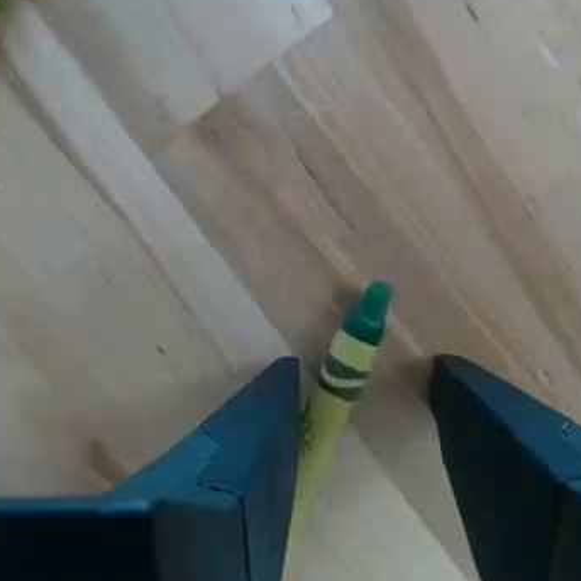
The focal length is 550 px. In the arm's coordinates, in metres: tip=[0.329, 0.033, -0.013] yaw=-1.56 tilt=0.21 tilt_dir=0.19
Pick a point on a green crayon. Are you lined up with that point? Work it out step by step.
Green crayon: at (346, 365)
Going straight down, the gripper lands at: (363, 377)
Error right in the picture ≈ -0.004 m
Error up in the picture ≈ 0.006 m
Picture right, in the arm's axes = (cos(yaw), sin(yaw)) = (cos(-1.56), sin(-1.56)) = (0.011, -1.000)
Picture up, in the arm's axes = (-sin(yaw), cos(yaw)) = (1.000, 0.011)
Move = error right × picture right + error up × picture up = -0.004 × (0.011, -1.000) + 0.006 × (1.000, 0.011) = (0.006, 0.004) m
Goal = tip + move = (0.329, 0.033) + (0.006, 0.004) = (0.335, 0.037) m
Distance to move = √(0.006² + 0.004²) = 0.007 m
Lined up (within 0.02 m)? 0.007 < 0.02, so yes
